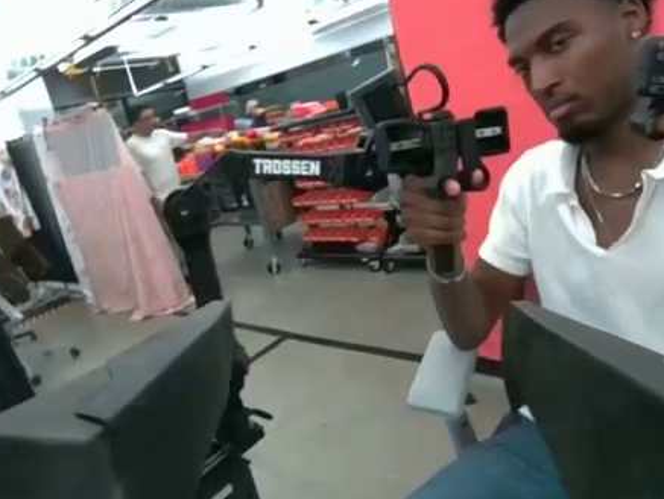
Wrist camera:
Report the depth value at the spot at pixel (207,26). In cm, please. 528.5
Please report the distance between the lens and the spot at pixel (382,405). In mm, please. 2162
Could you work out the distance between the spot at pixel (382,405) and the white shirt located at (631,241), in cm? 168.5
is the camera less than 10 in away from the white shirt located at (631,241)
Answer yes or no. no
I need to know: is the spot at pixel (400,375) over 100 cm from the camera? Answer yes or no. yes
